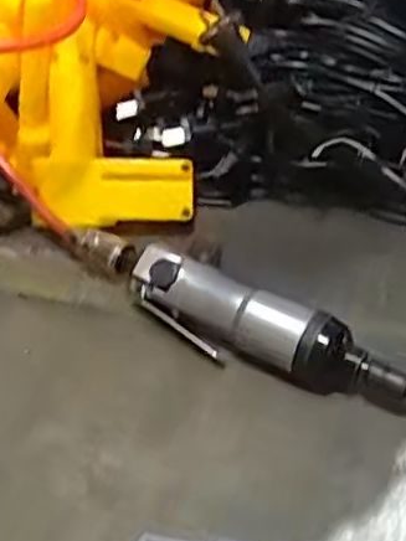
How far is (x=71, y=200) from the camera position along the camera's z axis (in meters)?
0.509

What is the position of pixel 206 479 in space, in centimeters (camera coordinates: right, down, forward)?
(0.2, 11.0, 38.4)

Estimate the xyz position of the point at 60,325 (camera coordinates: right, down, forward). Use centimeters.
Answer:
(-8.8, 3.4, 46.1)

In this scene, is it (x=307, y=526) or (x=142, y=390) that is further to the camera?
(x=142, y=390)

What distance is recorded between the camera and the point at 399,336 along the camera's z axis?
0.448 metres

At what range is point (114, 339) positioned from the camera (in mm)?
453

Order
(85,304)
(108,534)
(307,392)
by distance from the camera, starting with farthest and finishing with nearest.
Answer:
(85,304) > (307,392) > (108,534)

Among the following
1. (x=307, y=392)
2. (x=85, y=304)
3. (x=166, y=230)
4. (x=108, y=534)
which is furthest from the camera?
(x=166, y=230)

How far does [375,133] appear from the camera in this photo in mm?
536

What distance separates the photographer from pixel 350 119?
533 millimetres

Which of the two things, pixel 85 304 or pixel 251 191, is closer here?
pixel 85 304

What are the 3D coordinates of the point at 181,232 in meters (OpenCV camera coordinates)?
(-0.015, -0.028, 0.527)

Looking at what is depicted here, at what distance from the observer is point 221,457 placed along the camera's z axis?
0.393 metres

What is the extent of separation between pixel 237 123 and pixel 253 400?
21.1cm

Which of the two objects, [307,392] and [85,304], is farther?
[85,304]

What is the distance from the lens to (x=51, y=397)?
421 millimetres

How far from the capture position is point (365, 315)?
18.56 inches

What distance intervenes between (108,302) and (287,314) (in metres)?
0.122

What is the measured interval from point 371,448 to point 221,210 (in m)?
0.227

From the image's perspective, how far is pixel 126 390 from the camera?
42.5 centimetres

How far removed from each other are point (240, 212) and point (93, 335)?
15.9 cm

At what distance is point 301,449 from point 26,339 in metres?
0.180

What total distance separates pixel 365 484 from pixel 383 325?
0.113 metres
